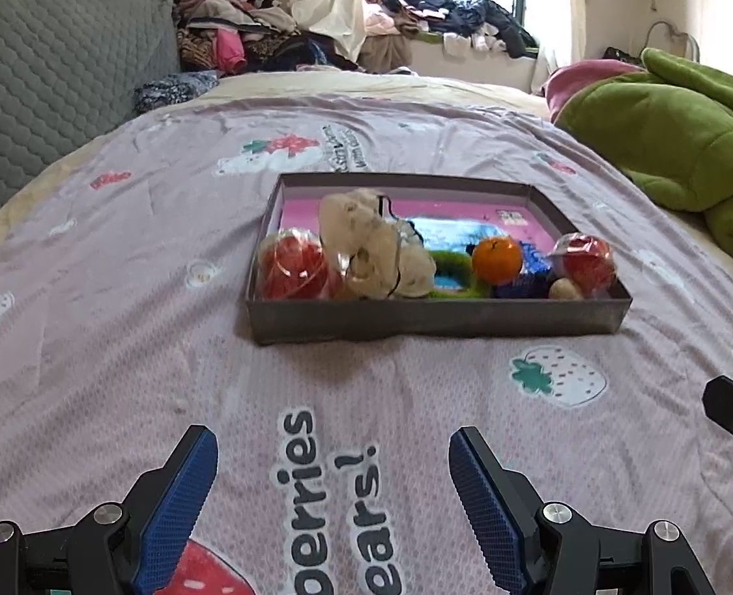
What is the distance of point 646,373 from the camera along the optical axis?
248mm

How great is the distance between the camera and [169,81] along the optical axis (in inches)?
42.73

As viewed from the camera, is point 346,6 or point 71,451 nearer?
point 71,451

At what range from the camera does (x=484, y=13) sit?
2.271m

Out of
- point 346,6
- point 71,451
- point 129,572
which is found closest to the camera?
point 129,572

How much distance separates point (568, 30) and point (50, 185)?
298.3cm

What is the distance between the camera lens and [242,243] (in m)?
0.352

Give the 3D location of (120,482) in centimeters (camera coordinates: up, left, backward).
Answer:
(-9.2, 12.3, -16.0)

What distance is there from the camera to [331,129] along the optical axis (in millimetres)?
651

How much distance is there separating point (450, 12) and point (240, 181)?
9.171ft

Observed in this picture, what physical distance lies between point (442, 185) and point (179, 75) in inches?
50.10

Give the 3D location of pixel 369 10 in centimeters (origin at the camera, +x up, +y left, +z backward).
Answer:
(188.9, -5.9, -214.9)

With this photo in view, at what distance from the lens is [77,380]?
20.6 cm

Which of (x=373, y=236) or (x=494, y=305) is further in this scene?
(x=494, y=305)

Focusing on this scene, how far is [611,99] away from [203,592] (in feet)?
3.104

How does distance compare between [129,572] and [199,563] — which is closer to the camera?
[129,572]

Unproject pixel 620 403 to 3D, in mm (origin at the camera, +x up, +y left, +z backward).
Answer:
(-67, -171, -223)

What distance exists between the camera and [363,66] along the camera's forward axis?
2.298m

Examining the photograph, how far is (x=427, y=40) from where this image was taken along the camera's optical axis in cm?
234.9

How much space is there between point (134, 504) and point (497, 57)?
3121mm

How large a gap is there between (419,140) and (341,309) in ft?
1.518

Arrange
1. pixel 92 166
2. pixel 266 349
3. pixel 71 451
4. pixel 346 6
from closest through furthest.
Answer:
pixel 71 451, pixel 266 349, pixel 92 166, pixel 346 6

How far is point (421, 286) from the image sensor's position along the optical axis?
9.94 inches
